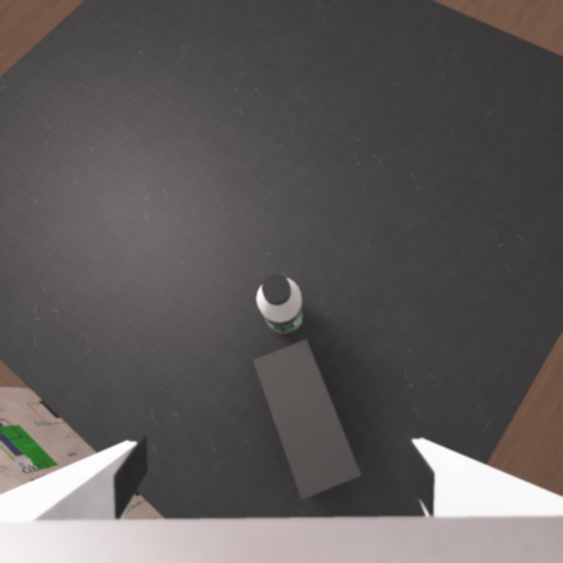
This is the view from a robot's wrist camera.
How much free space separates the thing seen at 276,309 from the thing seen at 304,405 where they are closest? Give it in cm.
about 2.6 cm
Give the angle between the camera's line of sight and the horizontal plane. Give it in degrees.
about 72 degrees
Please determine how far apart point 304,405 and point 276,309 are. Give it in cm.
about 10.8 cm
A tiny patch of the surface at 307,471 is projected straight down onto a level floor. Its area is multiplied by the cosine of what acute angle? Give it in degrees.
about 0 degrees
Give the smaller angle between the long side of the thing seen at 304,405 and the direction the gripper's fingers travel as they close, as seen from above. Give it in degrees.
about 70 degrees
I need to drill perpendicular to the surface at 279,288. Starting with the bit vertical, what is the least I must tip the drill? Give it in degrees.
about 0 degrees
